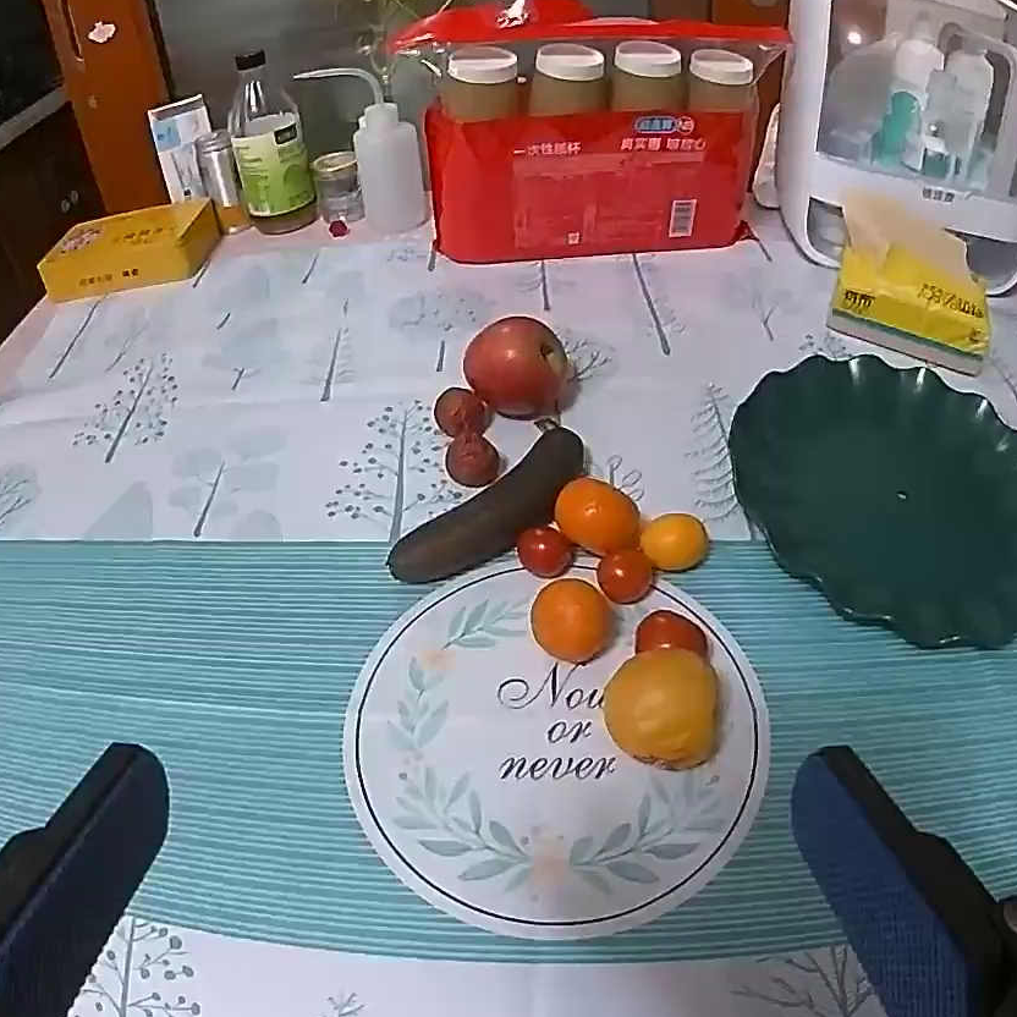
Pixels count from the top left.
I need the width of the red apple near (512, 364). 2.6 in
What's the depth to the green leaf-shaped dish near (886, 487)? 16.5 in
depth of the dark green cucumber near (485, 525) 15.7 in
From the dark green cucumber near (485, 525), how far is the green leaf-shaped dish near (886, 487)? 10.0 in
